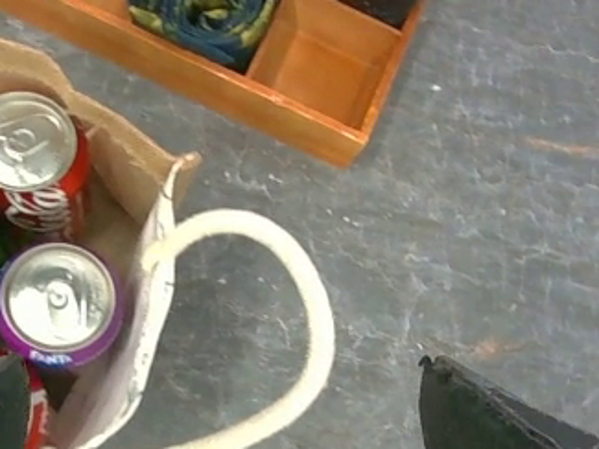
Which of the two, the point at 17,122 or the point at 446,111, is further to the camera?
the point at 446,111

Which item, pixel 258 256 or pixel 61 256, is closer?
pixel 61 256

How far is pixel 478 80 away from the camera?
58.0 centimetres

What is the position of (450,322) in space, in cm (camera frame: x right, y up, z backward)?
(10.5, -7.0, -51.1)

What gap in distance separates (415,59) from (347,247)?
162 millimetres

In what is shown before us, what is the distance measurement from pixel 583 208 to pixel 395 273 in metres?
0.16

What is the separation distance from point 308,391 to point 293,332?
0.739 feet

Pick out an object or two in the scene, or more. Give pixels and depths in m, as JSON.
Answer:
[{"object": "orange-brown wooden compartment tray", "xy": [194, 78], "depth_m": 0.486}, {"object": "handle", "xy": [321, 337], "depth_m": 0.260}]

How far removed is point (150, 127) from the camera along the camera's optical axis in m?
0.50

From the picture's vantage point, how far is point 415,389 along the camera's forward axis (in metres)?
0.49

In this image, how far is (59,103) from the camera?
1.191 ft

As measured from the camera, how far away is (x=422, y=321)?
50.6cm

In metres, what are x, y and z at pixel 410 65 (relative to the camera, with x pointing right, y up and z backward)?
(0.082, 0.119, -0.568)

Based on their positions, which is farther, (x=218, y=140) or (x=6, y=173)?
(x=218, y=140)

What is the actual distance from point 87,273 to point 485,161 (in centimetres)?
33.0

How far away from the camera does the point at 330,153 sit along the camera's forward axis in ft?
1.67

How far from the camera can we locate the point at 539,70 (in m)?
0.60

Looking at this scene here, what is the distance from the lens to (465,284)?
523mm
